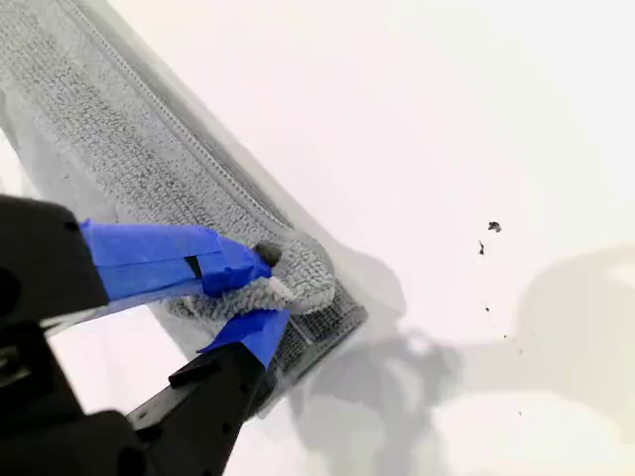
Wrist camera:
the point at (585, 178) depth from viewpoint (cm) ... 13.4
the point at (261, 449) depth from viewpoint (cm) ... 21.3
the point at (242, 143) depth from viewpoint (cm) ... 17.7
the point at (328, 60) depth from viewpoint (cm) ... 15.7
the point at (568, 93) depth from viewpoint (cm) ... 13.1
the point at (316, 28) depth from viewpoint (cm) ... 15.6
